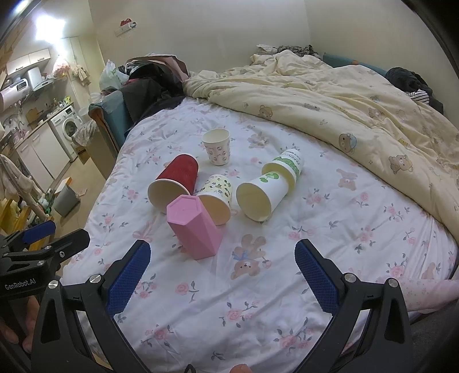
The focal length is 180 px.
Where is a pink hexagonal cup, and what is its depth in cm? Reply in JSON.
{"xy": [188, 218], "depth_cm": 21.5}
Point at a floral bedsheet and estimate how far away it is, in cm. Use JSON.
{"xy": [187, 312], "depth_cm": 19.6}
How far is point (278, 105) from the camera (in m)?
0.486
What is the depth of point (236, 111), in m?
0.645
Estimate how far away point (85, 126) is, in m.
0.707
